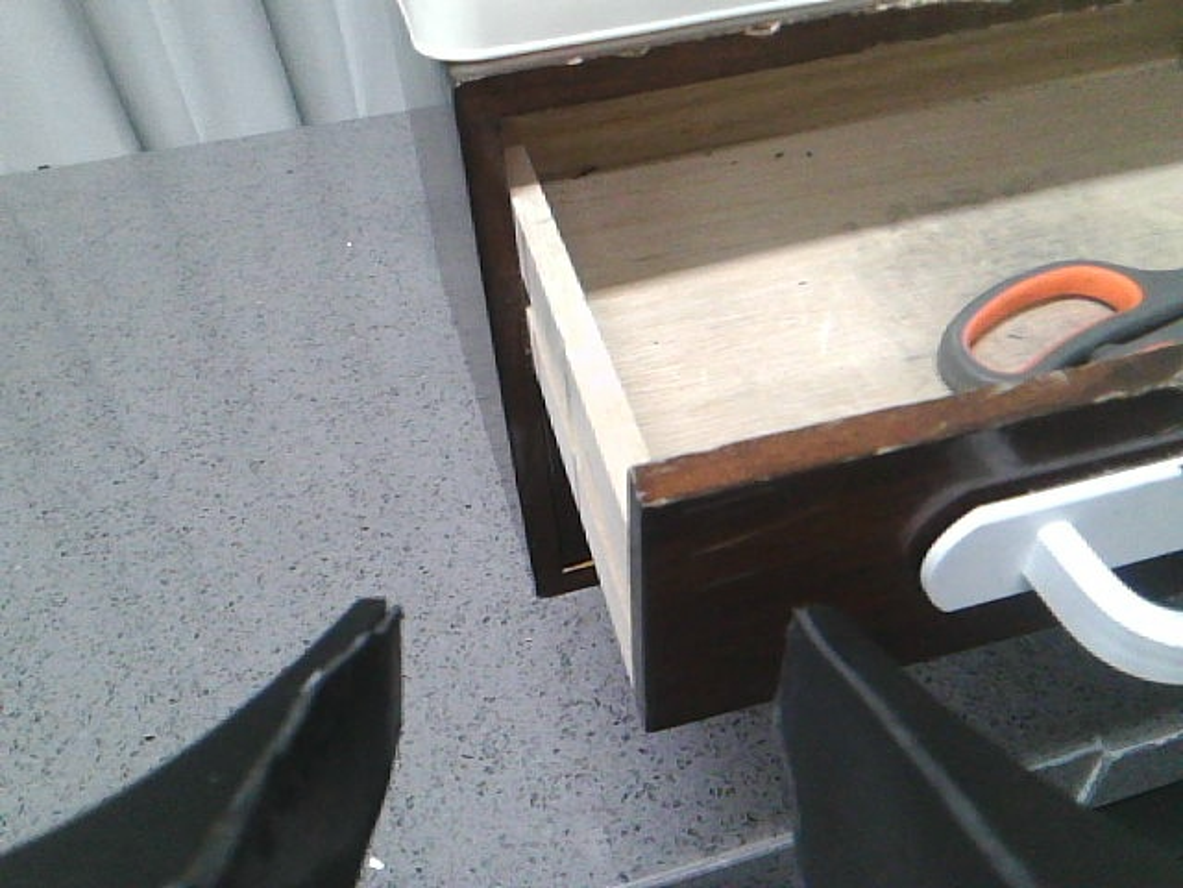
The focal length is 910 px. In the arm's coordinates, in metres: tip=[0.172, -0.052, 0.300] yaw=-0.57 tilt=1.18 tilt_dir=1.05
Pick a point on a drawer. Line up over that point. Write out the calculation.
Drawer: at (749, 250)
Spot straight below the gripper: below the picture
Offset right in the picture ~ 0.048 m
Offset up in the picture ~ 0.202 m
Picture right, in the arm's axes = (cos(yaw), sin(yaw)) = (cos(-0.57), sin(-0.57)) = (0.842, -0.540)
Picture up, in the arm's axes = (-sin(yaw), cos(yaw)) = (0.540, 0.842)
Move = offset right * picture right + offset up * picture up = 0.048 * (0.842, -0.540) + 0.202 * (0.540, 0.842) = (0.149, 0.144) m
Goal = tip + move = (0.172, -0.052) + (0.149, 0.144) = (0.321, 0.092) m
Length of the move = sqrt(0.149**2 + 0.144**2) = 0.207 m
Lined up before the move (within 0.02 m)? 0.207 >= 0.02, so no
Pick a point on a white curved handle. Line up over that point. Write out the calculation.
White curved handle: at (1135, 633)
Spot straight below the gripper: below the picture
Offset right in the picture ~ 0.091 m
Offset up in the picture ~ 0.027 m
Picture right, in the arm's axes = (cos(yaw), sin(yaw)) = (cos(-0.57), sin(-0.57)) = (0.842, -0.540)
Picture up, in the arm's axes = (-sin(yaw), cos(yaw)) = (0.540, 0.842)
Move = offset right * picture right + offset up * picture up = 0.091 * (0.842, -0.540) + 0.027 * (0.540, 0.842) = (0.091, -0.026) m
Goal = tip + move = (0.172, -0.052) + (0.091, -0.026) = (0.263, -0.078) m
Length of the move = sqrt(0.091**2 + (-0.026)**2) = 0.095 m
Lined up before the move (within 0.02 m)? 0.095 >= 0.02, so no
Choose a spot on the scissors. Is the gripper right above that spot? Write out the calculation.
Scissors: at (1143, 296)
Spot straight below the gripper: below the picture
Offset right in the picture ~ 0.155 m
Offset up in the picture ~ 0.156 m
Picture right, in the arm's axes = (cos(yaw), sin(yaw)) = (cos(-0.57), sin(-0.57)) = (0.842, -0.540)
Picture up, in the arm's axes = (-sin(yaw), cos(yaw)) = (0.540, 0.842)
Move = offset right * picture right + offset up * picture up = 0.155 * (0.842, -0.540) + 0.156 * (0.540, 0.842) = (0.215, 0.048) m
Goal = tip + move = (0.172, -0.052) + (0.215, 0.048) = (0.387, -0.004) m
Length of the move = sqrt(0.215**2 + 0.048**2) = 0.220 m
Lined up (within 0.02 m)? 0.220 >= 0.02, so no
